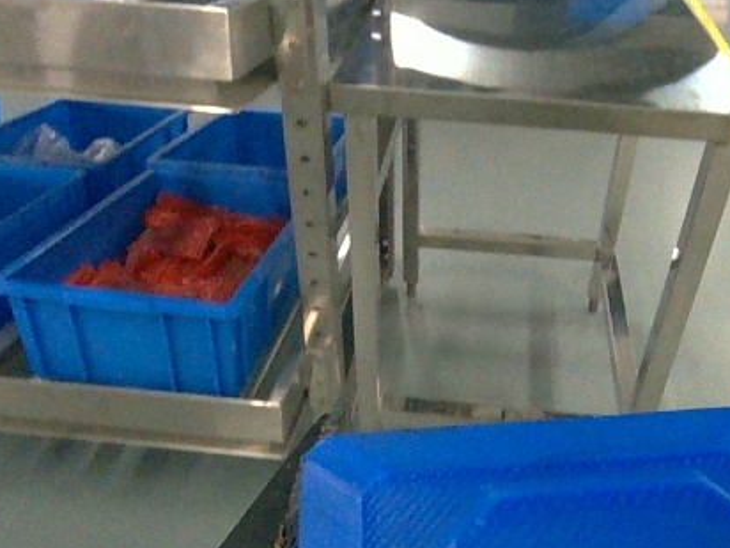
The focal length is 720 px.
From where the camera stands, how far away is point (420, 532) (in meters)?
0.063

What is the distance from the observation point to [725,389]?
152.3 cm

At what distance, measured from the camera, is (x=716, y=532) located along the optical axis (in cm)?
6.0

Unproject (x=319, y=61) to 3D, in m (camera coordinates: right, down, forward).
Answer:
(-0.051, -0.250, 0.858)

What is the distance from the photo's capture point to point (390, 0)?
1.213 m

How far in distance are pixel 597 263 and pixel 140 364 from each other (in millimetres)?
1075

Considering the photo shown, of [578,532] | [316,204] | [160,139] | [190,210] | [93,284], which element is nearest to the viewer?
[578,532]

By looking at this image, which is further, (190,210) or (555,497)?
(190,210)

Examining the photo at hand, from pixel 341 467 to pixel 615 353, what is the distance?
138.5 centimetres

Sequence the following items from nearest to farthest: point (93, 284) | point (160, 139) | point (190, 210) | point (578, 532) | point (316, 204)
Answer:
point (578, 532) < point (316, 204) < point (93, 284) < point (190, 210) < point (160, 139)

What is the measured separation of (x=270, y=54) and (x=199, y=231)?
0.553m

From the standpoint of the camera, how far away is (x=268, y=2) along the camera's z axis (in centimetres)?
81.0

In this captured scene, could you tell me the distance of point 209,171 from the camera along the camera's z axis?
140.0cm

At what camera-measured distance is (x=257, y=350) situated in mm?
1095

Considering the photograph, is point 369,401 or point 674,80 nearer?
point 674,80

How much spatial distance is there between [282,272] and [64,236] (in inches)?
13.10

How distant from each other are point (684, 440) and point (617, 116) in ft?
2.818

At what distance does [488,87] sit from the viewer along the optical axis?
2.934 feet

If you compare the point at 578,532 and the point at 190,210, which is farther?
the point at 190,210

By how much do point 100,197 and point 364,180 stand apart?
0.718 m

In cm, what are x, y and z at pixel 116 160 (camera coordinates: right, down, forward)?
(-49.5, -22.8, 151.3)

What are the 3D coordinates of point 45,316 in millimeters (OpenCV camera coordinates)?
(-434, 59, 1038)

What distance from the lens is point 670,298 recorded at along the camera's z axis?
0.996 meters
